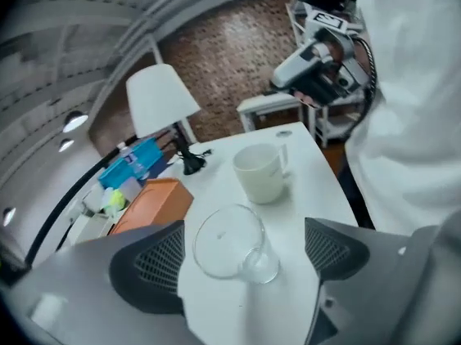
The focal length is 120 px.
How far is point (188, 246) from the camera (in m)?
0.206
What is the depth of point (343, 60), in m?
0.127
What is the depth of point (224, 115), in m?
2.166
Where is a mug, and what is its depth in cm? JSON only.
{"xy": [262, 172], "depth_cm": 19.0}
